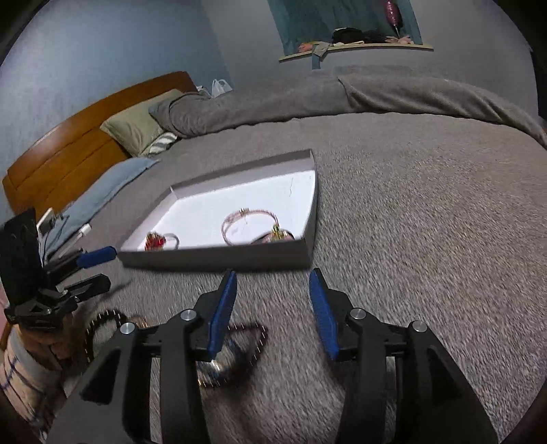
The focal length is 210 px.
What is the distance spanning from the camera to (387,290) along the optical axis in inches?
5.19

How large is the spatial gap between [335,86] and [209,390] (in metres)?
0.756

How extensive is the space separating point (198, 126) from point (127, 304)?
3.117 feet

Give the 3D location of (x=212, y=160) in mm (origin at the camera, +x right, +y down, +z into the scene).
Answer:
(-157, -172, 539)

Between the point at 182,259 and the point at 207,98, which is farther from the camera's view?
the point at 207,98

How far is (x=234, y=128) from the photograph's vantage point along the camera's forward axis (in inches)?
31.66

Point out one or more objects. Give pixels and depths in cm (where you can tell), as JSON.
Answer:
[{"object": "box", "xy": [219, 258], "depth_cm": 18.9}, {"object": "wooden headboard", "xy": [68, 143]}, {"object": "dark bracelet", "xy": [239, 352]}, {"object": "grey blanket", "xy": [427, 222], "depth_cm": 16.4}]

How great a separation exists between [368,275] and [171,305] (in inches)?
7.25

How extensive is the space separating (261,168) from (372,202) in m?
0.185

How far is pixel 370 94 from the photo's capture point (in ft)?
1.576

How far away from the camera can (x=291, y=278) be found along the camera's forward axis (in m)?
0.172

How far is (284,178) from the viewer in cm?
31.6

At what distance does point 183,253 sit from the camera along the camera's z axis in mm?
197

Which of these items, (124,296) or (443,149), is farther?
(443,149)

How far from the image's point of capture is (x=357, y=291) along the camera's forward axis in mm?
142

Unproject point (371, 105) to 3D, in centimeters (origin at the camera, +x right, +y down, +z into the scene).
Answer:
(29.2, -34.3, 48.8)

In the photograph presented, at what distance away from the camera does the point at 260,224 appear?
246 mm

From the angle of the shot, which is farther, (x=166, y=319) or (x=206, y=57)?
(x=206, y=57)
